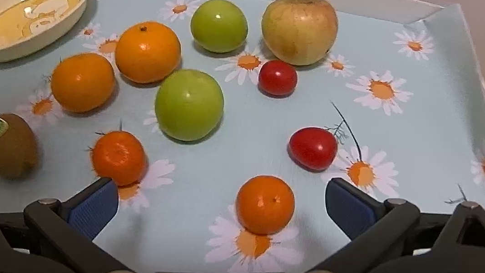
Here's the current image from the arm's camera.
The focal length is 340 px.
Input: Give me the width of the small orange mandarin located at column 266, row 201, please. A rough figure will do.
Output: 4 centimeters
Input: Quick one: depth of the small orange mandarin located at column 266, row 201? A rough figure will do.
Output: 20 centimeters
